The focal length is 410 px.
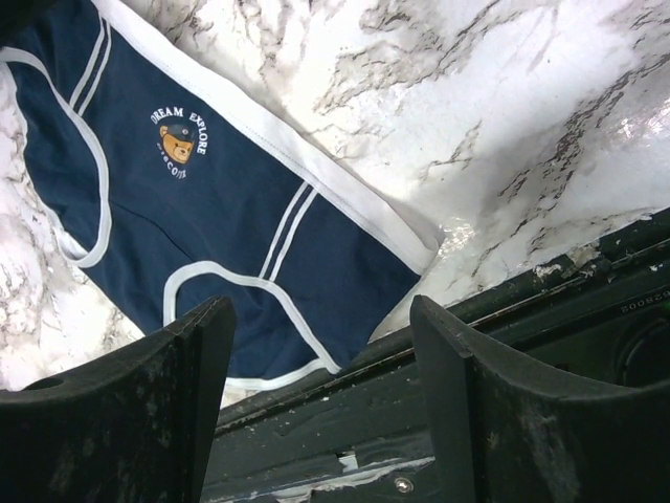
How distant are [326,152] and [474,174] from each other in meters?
0.07

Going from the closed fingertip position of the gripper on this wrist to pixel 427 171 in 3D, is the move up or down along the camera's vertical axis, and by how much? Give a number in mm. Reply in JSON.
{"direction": "up", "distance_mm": 56}

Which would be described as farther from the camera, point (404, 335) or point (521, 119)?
point (404, 335)

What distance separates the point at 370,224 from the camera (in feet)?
0.67

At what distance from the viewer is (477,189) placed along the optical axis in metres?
0.18

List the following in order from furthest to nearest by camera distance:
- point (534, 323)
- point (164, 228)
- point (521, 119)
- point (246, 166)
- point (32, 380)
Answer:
point (32, 380) → point (164, 228) → point (246, 166) → point (534, 323) → point (521, 119)

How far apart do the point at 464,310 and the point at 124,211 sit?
0.735ft

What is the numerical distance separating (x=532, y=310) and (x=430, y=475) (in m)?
0.13

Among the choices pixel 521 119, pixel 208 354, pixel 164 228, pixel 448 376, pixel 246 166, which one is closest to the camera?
pixel 448 376

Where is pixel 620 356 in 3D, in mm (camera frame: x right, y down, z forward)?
(117, 43, 169)

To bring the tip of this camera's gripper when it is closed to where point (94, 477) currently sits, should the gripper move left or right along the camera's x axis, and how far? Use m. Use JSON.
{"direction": "left", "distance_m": 0.034}

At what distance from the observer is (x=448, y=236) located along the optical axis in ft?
0.62

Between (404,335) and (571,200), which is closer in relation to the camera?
(571,200)

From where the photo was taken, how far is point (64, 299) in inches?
14.06

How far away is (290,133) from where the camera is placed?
202 mm

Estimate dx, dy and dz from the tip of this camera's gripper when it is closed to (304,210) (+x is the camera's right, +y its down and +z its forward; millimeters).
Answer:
(-12, -42, 64)

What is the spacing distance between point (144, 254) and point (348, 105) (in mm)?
181

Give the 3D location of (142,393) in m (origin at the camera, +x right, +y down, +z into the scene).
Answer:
(-0.039, 0.028, 0.081)

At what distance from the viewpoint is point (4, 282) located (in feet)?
1.28

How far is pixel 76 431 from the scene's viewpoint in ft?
0.20

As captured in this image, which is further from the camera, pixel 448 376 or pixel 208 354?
pixel 208 354

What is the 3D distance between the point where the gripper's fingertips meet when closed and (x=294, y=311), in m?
0.09

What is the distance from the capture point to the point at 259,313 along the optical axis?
0.26 meters

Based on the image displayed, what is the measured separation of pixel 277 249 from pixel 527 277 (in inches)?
5.01

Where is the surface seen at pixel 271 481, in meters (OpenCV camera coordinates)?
(-0.055, 0.189, 0.338)

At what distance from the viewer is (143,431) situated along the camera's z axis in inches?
3.20

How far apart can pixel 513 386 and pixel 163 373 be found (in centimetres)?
7.2
